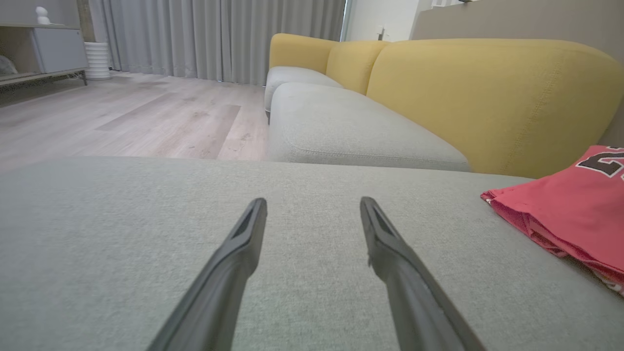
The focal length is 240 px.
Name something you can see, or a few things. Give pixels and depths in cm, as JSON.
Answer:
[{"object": "garment", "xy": [566, 214], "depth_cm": 26.4}, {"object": "grey cushion", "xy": [121, 219], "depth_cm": 21.6}]

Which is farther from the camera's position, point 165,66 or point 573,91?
point 165,66

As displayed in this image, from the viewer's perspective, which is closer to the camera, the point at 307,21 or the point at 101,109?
the point at 101,109

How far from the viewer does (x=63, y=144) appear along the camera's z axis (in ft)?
3.61

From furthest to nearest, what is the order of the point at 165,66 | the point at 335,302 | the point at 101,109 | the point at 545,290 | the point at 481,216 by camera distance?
1. the point at 165,66
2. the point at 101,109
3. the point at 481,216
4. the point at 545,290
5. the point at 335,302

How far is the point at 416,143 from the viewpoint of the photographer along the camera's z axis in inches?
25.75

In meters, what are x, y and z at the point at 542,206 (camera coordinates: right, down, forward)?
(0.283, 0.026, 0.280)

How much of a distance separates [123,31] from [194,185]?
3818 mm

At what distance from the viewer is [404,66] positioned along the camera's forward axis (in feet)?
3.69

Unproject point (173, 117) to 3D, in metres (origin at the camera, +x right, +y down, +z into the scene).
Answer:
(-0.956, -0.470, 1.626)

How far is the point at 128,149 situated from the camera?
1.14 meters

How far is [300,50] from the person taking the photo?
8.144 ft

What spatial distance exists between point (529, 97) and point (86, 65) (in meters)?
3.14

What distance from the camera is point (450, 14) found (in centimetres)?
126.2

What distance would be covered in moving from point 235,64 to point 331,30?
1372mm

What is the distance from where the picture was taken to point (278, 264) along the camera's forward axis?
191mm

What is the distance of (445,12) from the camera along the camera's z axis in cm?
129.2

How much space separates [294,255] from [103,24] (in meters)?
4.06
